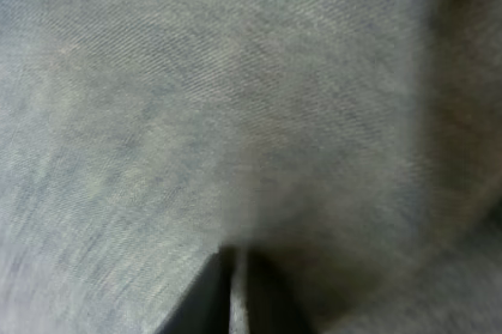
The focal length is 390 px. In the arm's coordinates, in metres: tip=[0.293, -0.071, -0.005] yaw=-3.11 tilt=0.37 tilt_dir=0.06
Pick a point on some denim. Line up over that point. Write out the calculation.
Denim: pixel (216, 98)
Going straight down, the gripper lands at: (239, 268)
Offset right in the picture ≈ -0.007 m
Offset up in the picture ≈ 0.043 m
Picture right, in the arm's axes = (cos(yaw), sin(yaw)) = (cos(-3.11), sin(-3.11)) = (-1.000, -0.032)
Picture up, in the arm's axes = (-sin(yaw), cos(yaw)) = (0.032, -1.000)
Move = offset right × picture right + offset up × picture up = -0.007 × (-1.000, -0.032) + 0.043 × (0.032, -1.000) = (0.008, -0.043) m
Goal = tip + move = (0.293, -0.071) + (0.008, -0.043) = (0.301, -0.114) m
Length of the move = √(0.008² + (-0.043)²) = 0.044 m
Lined up already (within 0.02 m)? 0.044 ≥ 0.02, so no
